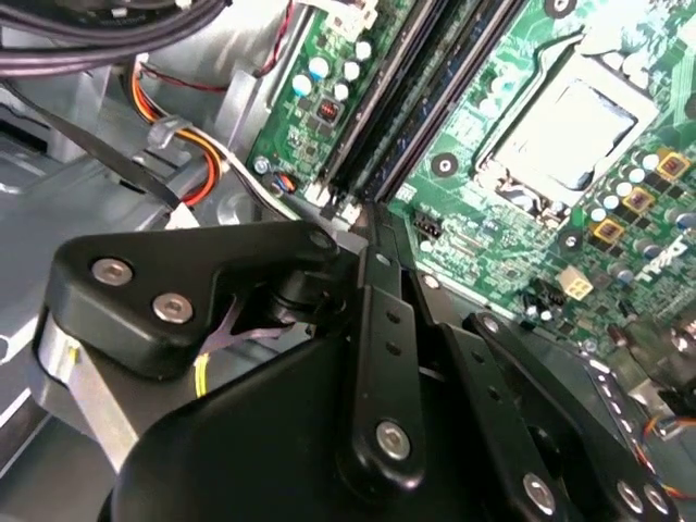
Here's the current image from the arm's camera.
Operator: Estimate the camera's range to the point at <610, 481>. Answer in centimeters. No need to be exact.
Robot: 8 cm
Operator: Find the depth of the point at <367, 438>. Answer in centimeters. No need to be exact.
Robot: 6 cm
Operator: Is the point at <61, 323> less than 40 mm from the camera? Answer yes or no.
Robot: no
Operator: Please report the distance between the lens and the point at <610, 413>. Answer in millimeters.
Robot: 224 mm
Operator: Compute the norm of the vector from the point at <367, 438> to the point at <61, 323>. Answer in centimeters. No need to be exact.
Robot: 5 cm
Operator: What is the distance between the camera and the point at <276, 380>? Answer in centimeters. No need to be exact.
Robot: 7 cm
